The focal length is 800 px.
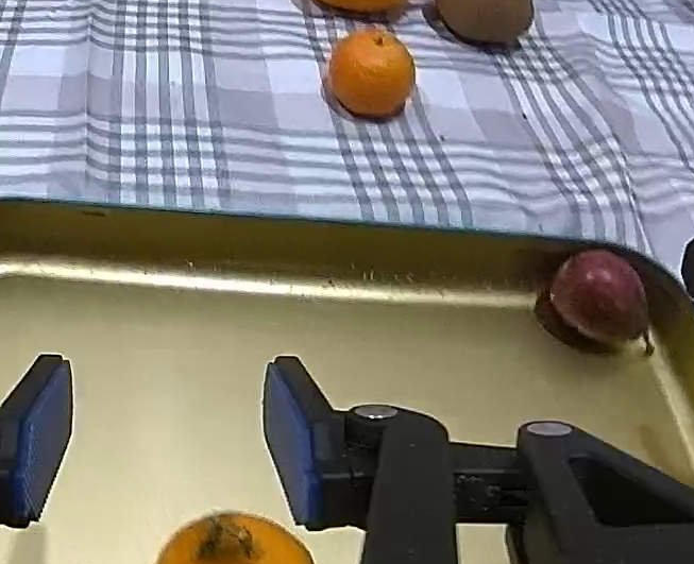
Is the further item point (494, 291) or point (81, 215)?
point (494, 291)

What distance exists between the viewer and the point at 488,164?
348 millimetres

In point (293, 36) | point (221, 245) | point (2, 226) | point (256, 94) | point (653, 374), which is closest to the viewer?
point (2, 226)

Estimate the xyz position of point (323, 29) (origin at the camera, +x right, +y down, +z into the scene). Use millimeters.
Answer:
(-10, -129, 395)

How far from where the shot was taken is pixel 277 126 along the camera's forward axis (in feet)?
1.111

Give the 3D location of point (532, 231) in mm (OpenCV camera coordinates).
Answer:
(79, -20, 327)

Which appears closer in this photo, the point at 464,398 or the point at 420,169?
the point at 464,398

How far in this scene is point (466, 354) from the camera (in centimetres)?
30.6

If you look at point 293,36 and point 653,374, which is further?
point 293,36

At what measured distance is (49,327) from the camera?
0.267m

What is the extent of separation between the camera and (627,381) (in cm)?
31.4

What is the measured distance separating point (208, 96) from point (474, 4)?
153 mm

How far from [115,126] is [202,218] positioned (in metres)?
0.072

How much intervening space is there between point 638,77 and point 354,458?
38.9 centimetres

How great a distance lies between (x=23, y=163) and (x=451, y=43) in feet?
0.765

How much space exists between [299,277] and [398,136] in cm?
9.0

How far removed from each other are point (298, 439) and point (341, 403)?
166 mm

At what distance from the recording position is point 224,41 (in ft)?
1.221

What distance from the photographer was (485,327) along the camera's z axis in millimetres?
317

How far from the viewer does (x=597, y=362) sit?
31.8 cm

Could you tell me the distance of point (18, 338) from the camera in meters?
0.260

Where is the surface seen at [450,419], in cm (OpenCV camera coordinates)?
(3.9, 5.0, 28.6)

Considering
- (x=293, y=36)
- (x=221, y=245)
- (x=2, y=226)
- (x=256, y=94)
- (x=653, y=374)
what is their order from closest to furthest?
(x=2, y=226) → (x=221, y=245) → (x=653, y=374) → (x=256, y=94) → (x=293, y=36)
